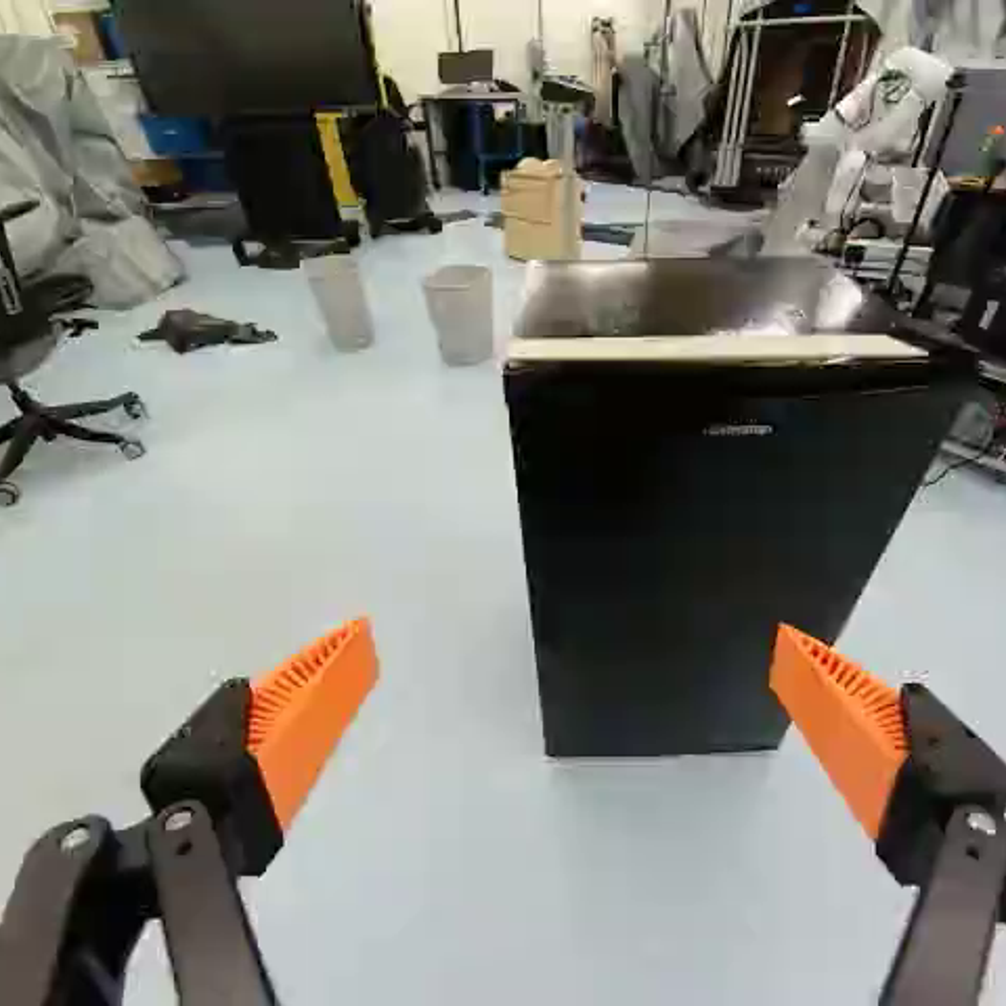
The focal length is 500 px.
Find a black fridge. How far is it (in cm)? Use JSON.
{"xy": [728, 545], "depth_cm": 62.5}
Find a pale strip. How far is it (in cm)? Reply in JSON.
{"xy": [728, 348], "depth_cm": 51.9}
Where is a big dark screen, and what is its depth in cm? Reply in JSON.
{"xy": [248, 51], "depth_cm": 290.4}
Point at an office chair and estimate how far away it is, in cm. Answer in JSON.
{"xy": [15, 338], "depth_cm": 146.5}
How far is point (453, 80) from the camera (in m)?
5.287
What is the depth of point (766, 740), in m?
0.966
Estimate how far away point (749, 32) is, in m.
3.999
